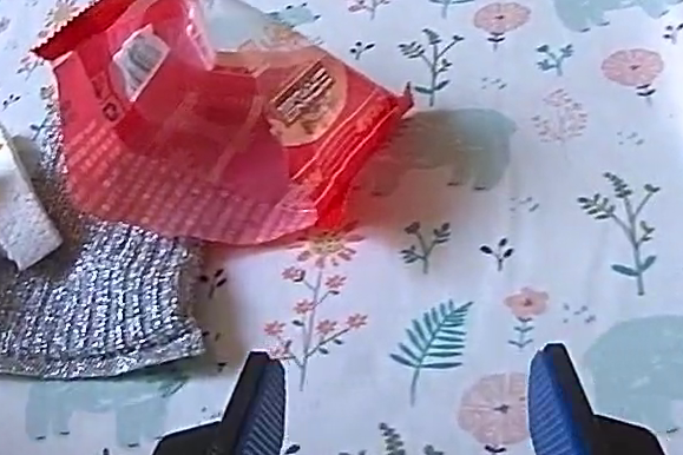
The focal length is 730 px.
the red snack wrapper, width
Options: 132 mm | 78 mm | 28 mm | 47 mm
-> 78 mm
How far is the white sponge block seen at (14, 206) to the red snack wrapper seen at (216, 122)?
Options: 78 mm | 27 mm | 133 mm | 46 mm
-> 78 mm
